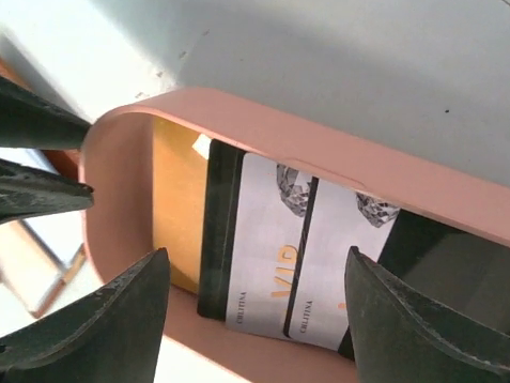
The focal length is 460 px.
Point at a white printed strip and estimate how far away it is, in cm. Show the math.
Location: (271, 217)
Edges: (234, 240), (296, 251)
Size in pixels = √((296 − 234)² + (251 − 240)²) = 63 px
True size ≈ 2.5 cm
Distance from the camera = focal length × true size ÷ size in pixels = 460 × 2.5 ÷ 63 = 18.3 cm
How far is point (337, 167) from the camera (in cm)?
13.2
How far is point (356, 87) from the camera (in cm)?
16.1
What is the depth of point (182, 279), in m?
0.208
